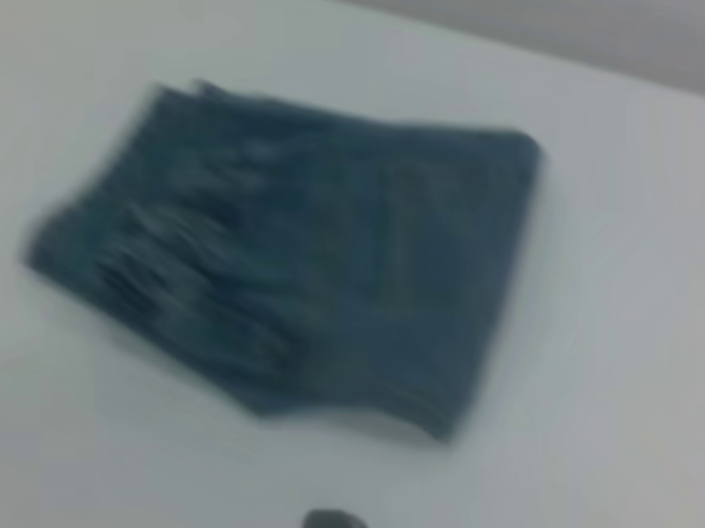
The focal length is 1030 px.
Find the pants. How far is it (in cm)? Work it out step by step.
Location: (295, 285)
Edge pixels: (47, 220), (506, 292)
Size in pixels = √((506 - 47)² + (292 - 220)²) = 465 px
Physical size ≈ 28.9 cm
Depth = focal length · physical size / size in pixels = 1030 · 28.9 / 465 = 64.0 cm
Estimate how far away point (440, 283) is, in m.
0.611
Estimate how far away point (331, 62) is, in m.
0.786
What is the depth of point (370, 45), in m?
0.799
